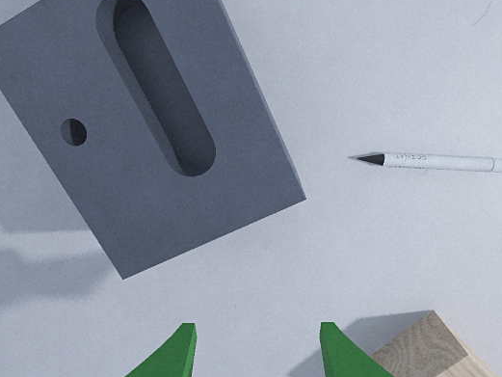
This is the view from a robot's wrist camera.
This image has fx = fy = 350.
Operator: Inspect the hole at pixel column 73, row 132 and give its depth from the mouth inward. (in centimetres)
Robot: Roughly 1.3 cm
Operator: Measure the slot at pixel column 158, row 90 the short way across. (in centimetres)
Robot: Roughly 2.1 cm
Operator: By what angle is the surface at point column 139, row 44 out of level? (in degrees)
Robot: Roughly 0°
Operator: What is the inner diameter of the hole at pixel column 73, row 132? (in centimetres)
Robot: Roughly 1.1 cm
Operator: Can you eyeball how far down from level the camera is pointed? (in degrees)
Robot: Roughly 77°
